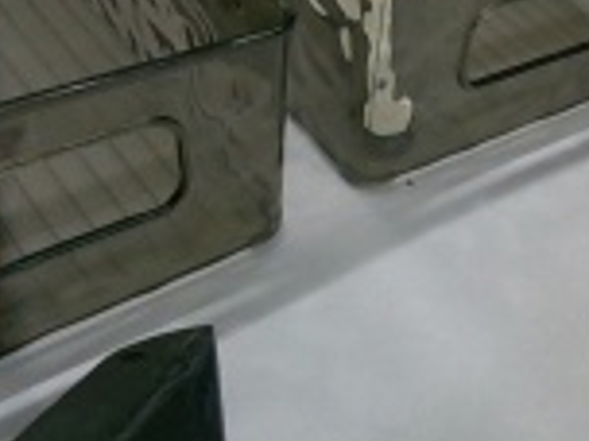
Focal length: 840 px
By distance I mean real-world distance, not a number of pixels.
What's the length of the vector from point 528,44 to point 118,90?
They're about 19.8 cm apart.
Tell me the distance from the camera to point 180,36.
Roughly 28.3 cm.
How far away from the viewer does point 528,44 sit?
About 34.0 cm.
How far does the camera sit from point 87,56?
I'd estimate 32.5 cm.
When you look at this picture and think about how far things are from the camera, which would you say is nearer, point 253,172 or point 482,152?
Looks like point 253,172.
Tell me how far into the scene point 199,67 sits, measured from the camera.
Looks like 20.7 cm.
What's the distance between point 482,152 and point 87,56?
The distance is about 14.3 cm.
Report the depth value at point 118,90.
It's roughly 19.9 cm from the lens.
